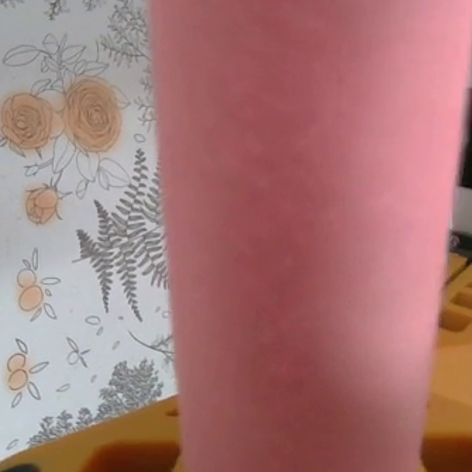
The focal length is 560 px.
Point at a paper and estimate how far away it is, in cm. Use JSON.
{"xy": [320, 141], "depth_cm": 4.1}
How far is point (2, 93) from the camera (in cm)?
24.7
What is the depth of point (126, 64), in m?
0.316
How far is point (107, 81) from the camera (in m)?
0.303
